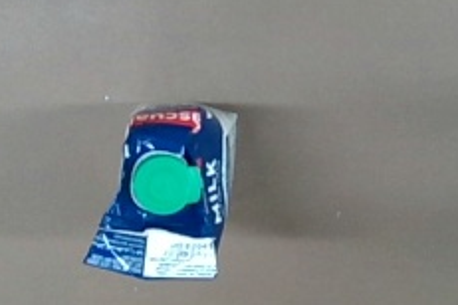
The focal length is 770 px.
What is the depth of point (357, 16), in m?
0.573
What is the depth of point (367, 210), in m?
0.595
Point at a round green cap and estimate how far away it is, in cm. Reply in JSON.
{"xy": [165, 183], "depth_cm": 39.6}
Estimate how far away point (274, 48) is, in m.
0.577
